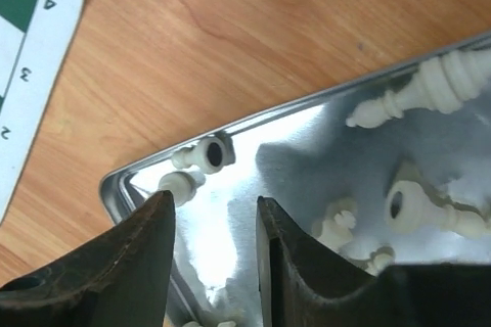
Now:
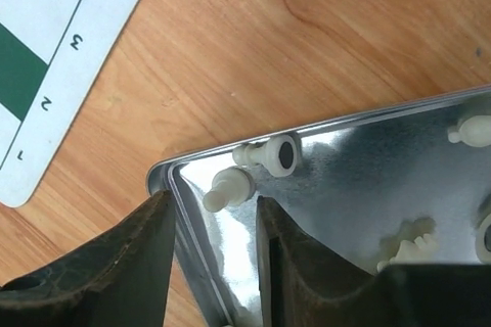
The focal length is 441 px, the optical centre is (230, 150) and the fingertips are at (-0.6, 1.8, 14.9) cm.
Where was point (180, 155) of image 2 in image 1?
[125, 165]
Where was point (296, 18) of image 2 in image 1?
[207, 34]
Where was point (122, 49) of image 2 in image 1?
[66, 77]
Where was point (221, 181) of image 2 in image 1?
[164, 184]
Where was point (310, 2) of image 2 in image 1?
[216, 19]
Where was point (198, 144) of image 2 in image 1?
[142, 154]
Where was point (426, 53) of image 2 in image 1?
[318, 52]
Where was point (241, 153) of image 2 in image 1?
[178, 157]
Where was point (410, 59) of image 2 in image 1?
[306, 58]
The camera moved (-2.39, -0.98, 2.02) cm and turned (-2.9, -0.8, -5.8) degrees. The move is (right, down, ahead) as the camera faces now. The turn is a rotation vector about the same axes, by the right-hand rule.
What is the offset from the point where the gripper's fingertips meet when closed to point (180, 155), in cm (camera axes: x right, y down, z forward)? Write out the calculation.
In image 1: (125, 165)
Lens distortion: small
Without the rotation = (125, 165) rotated by (2.9, 0.8, 5.8) degrees = (132, 132)
Disparity in x = 132 - 180 = -48 px
Pixels from centre = 132 - 230 = -98 px
Depth = (focal length × move right - pixels from centre × move ahead) / disparity = (441 × (-2.39) - (-98) × 2.02) / (-48) = (-1053.99 - (-197.96)) / (-48) = -856.03 / (-48) = 17.8 cm
Right of the camera = (x - centre x) × depth / focal length = (180 - 230) × 17.8 / 441 = -2.0 cm
Down from the camera = (y - centre y) × depth / focal length = (155 - 150) × 17.8 / 441 = 0.2 cm
From the fingertips = (right, down, depth) - fingertips = (-2.0, 0.2, 17.8) - (-0.6, 1.8, 14.9) = (-1.4, -1.6, 2.9) cm
Between the fingers? no
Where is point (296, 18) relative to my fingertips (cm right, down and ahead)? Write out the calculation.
In image 1: (207, 34)
Lens distortion: small
Without the rotation = (207, 34) rotated by (2.9, 0.8, 5.8) degrees = (226, 8)
Disparity in x = 226 - 296 = -70 px
Pixels from centre = 226 - 230 = -4 px
Depth = (focal length × move right - pixels from centre × move ahead) / disparity = (441 × (-2.39) - (-4) × 2.02) / (-70) = (-1053.99 - (-8.08)) / (-70) = -1045.91 / (-70) = 14.9 cm
Right of the camera = (x - centre x) × depth / focal length = (296 - 230) × 14.9 / 441 = 2.2 cm
Down from the camera = (y - centre y) × depth / focal length = (18 - 150) × 14.9 / 441 = -4.5 cm
From the fingertips = (right, down, depth) - fingertips = (2.2, -4.5, 14.9) - (-0.6, 1.8, 14.9) = (2.8, -6.3, 0.0) cm
Between the fingers? no
